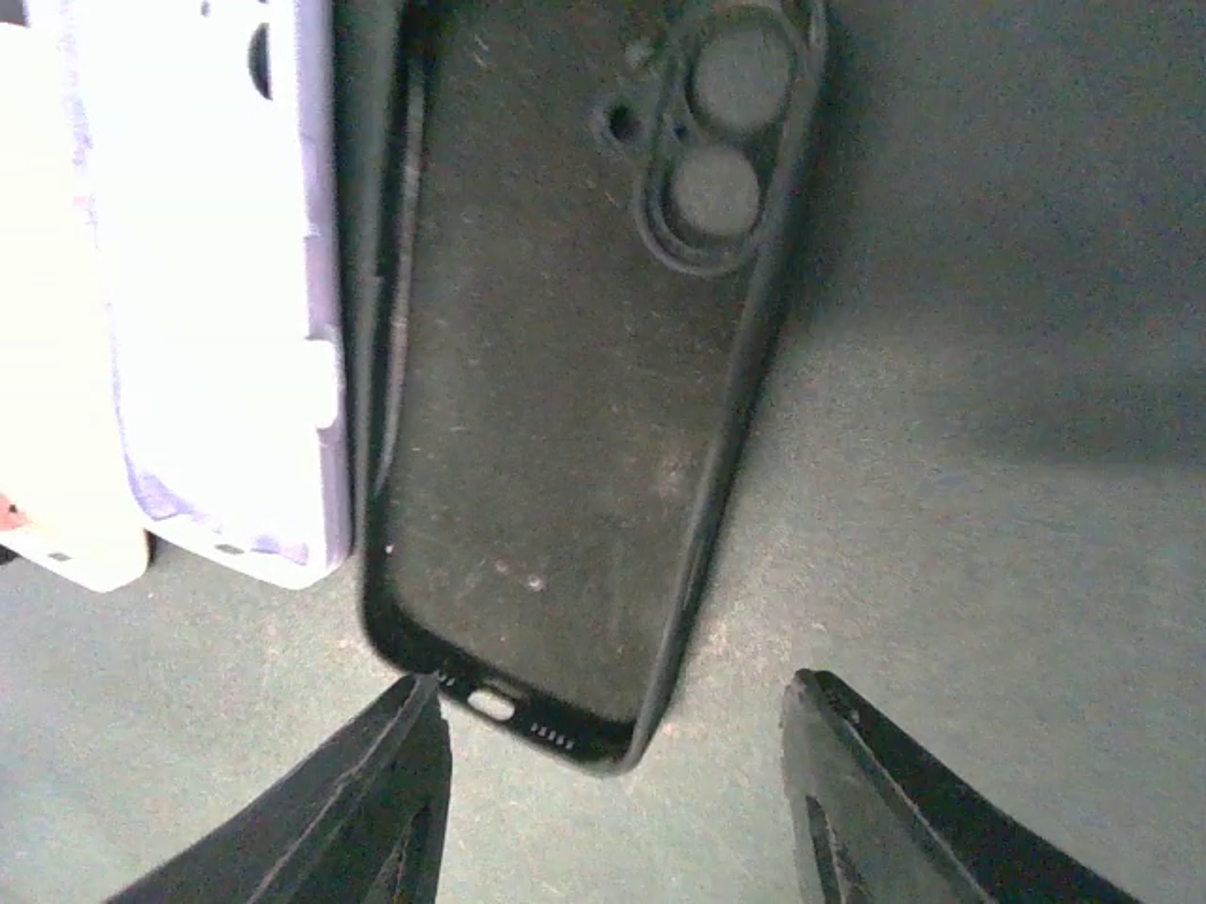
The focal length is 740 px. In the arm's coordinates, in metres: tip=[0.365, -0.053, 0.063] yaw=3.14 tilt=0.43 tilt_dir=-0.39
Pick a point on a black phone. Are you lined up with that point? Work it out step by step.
Black phone: at (592, 226)
Where the gripper would land: (722, 554)
Offset right in the image ≈ -0.025 m
Offset up in the image ≈ 0.061 m
Image right, in the arm's axes = (cos(yaw), sin(yaw)) = (cos(3.14), sin(3.14)) = (-1.000, 0.002)
Image up, in the arm's axes = (-sin(yaw), cos(yaw)) = (-0.002, -1.000)
Move = offset right × image right + offset up × image up = -0.025 × (-1.000, 0.002) + 0.061 × (-0.002, -1.000) = (0.025, -0.061) m
Target = tip + move = (0.365, -0.053) + (0.025, -0.061) = (0.390, -0.114) m
Distance to move = √(0.025² + (-0.061)²) = 0.066 m
Lined up (within 0.02 m)? 0.066 ≥ 0.02, so no
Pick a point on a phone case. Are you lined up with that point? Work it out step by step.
Phone case: at (68, 503)
Where the gripper would land: (722, 554)
Offset right in the image ≈ -0.212 m
Offset up in the image ≈ -0.020 m, after correcting for the viewing angle (in raw pixels, the point is above the landing spot)
Image right, in the arm's axes = (cos(yaw), sin(yaw)) = (cos(3.14), sin(3.14)) = (-1.000, 0.002)
Image up, in the arm's axes = (-sin(yaw), cos(yaw)) = (-0.002, -1.000)
Move = offset right × image right + offset up × image up = -0.212 × (-1.000, 0.002) + (-0.020) × (-0.002, -1.000) = (0.212, 0.020) m
Target = tip + move = (0.365, -0.053) + (0.212, 0.020) = (0.577, -0.033) m
Distance to move = √(0.212² + 0.020²) = 0.213 m
Lined up (within 0.02 m)? 0.213 ≥ 0.02, so no
